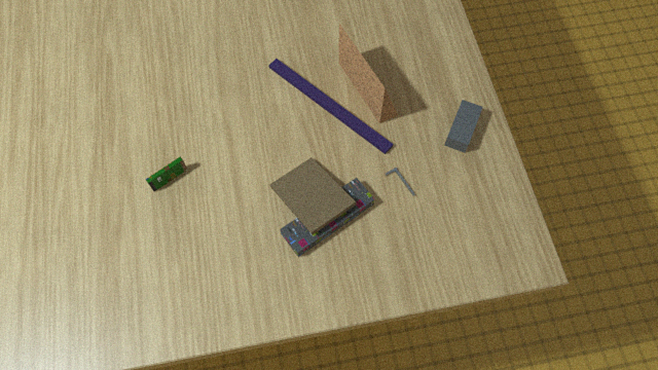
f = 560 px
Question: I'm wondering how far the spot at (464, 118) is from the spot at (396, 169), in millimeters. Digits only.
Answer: 134

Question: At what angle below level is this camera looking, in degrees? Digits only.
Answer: 65

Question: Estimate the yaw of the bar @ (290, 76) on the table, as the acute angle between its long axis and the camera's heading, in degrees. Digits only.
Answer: 48

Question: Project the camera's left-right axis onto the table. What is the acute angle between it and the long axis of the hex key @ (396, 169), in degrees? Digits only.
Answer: 59

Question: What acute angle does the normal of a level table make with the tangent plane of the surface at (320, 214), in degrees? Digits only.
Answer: 75

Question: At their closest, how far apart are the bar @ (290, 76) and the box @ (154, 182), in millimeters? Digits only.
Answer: 221

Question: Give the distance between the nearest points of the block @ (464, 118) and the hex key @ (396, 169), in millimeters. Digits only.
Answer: 88

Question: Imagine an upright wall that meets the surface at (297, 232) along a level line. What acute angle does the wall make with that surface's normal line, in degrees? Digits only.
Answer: 0

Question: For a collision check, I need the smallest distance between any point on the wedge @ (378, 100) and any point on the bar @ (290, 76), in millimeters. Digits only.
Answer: 19

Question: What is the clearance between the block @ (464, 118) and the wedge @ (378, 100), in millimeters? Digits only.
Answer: 87

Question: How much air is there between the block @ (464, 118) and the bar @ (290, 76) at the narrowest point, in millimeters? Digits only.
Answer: 81

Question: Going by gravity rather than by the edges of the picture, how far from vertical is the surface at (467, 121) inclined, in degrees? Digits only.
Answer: 90

